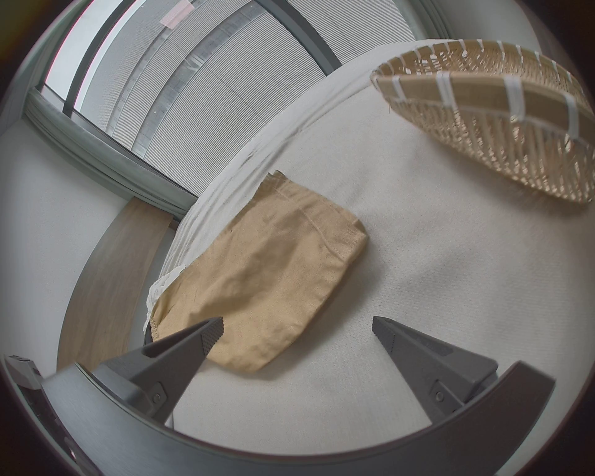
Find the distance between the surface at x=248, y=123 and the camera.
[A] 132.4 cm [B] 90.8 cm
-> B
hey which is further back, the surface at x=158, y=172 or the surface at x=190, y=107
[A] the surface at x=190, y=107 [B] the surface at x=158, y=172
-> B
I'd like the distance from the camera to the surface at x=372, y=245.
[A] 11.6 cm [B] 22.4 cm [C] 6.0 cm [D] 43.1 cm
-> A
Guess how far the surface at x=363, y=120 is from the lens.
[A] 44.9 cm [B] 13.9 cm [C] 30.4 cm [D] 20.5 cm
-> D
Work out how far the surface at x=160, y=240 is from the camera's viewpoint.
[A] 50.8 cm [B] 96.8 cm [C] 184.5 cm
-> B
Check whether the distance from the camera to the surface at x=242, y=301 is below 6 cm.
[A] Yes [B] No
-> B
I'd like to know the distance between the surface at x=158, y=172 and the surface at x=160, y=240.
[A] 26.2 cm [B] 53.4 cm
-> B
